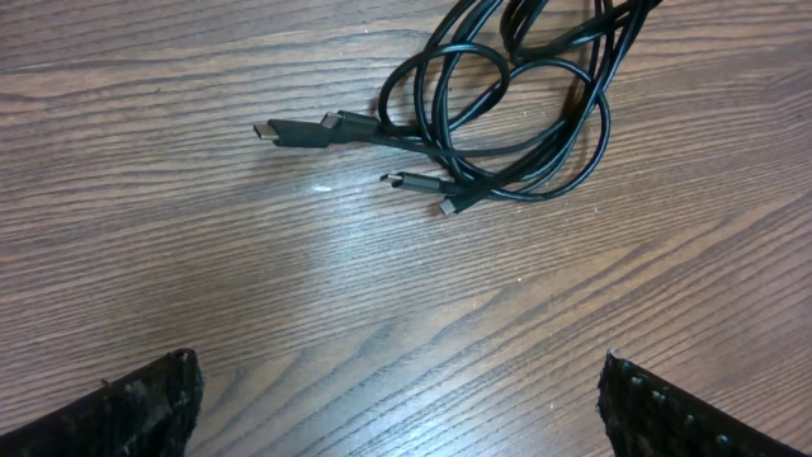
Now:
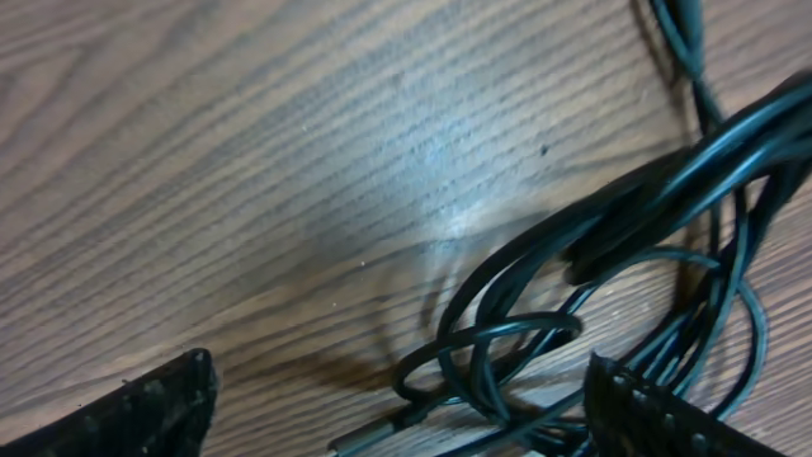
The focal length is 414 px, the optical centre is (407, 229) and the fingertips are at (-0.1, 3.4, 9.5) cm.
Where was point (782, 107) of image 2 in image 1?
out of view
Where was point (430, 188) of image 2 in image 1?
out of view
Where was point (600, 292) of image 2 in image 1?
[517, 95]
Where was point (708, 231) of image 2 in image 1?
[589, 61]
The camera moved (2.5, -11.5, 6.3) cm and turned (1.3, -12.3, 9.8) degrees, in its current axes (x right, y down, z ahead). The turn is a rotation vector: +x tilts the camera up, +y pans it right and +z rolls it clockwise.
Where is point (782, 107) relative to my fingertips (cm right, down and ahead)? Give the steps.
Same point in image 1: out of view, so can't triangulate
Depth by eye ≈ 7.7 cm
Right of the camera = (x - centre x) * depth / focal length = (782 - 407) * 7.7 / 414 = 7.0 cm
Down from the camera = (y - centre y) * depth / focal length = (107 - 229) * 7.7 / 414 = -2.3 cm
Offset = (right, down, depth) - fingertips = (7.0, -2.3, 7.7) - (-0.1, 3.4, 9.5) = (7.1, -5.7, -1.8) cm
Would the fingertips close on that exact spot? no
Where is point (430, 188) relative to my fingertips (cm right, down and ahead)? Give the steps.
Same point in image 1: out of view, so can't triangulate
Depth by eye ≈ 16.6 cm
Right of the camera = (x - centre x) * depth / focal length = (430 - 407) * 16.6 / 414 = 0.9 cm
Down from the camera = (y - centre y) * depth / focal length = (188 - 229) * 16.6 / 414 = -1.6 cm
Offset = (right, down, depth) - fingertips = (0.9, -1.6, 16.6) - (-0.1, 3.4, 9.5) = (1.0, -5.0, 7.1) cm
Would the fingertips close on that exact spot? no
